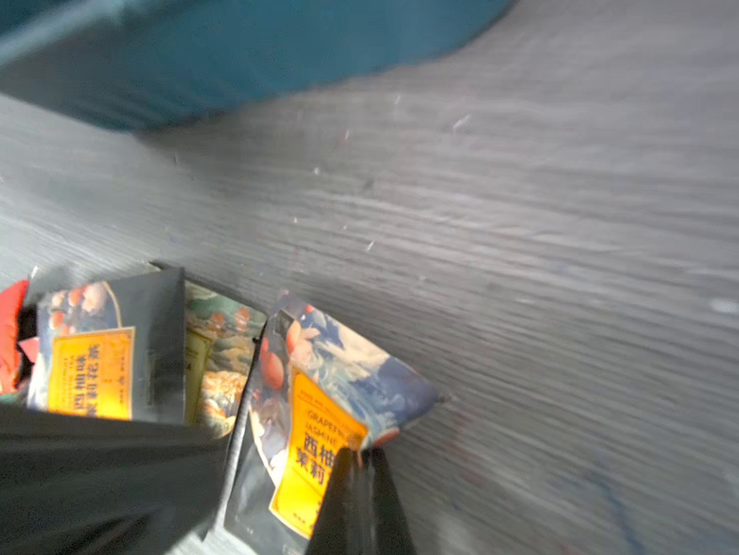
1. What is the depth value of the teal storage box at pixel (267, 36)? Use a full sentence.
The range from the camera to the teal storage box at pixel (267, 36) is 9.5 centimetres.
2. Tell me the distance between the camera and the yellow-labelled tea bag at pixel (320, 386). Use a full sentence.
Measured from the camera, the yellow-labelled tea bag at pixel (320, 386) is 10.6 centimetres away.
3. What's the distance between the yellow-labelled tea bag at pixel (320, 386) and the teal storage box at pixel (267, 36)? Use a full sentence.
The straight-line distance between the yellow-labelled tea bag at pixel (320, 386) and the teal storage box at pixel (267, 36) is 9.7 centimetres.
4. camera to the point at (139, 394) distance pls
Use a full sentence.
In camera coordinates, the point at (139, 394) has a depth of 13.0 centimetres.
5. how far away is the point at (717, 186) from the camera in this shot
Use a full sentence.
The point at (717, 186) appears at a camera distance of 8.4 centimetres.
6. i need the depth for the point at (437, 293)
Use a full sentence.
In this image, the depth of the point at (437, 293) is roughly 11.0 centimetres.
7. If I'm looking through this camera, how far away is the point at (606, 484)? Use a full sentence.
From the lens, the point at (606, 484) is about 9.0 centimetres away.
